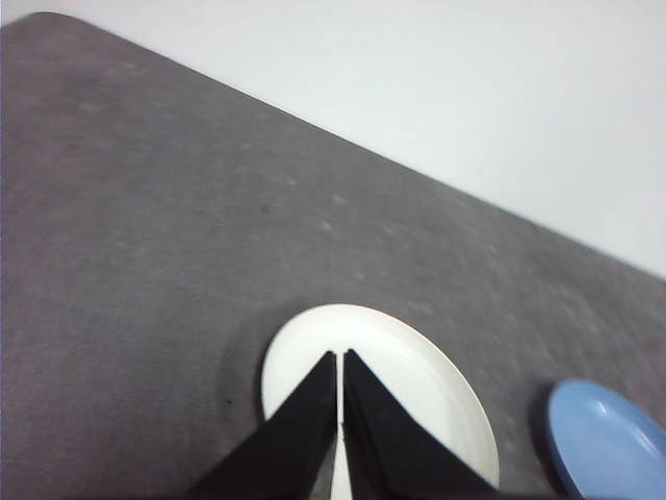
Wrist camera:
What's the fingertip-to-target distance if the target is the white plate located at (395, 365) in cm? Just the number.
31.9

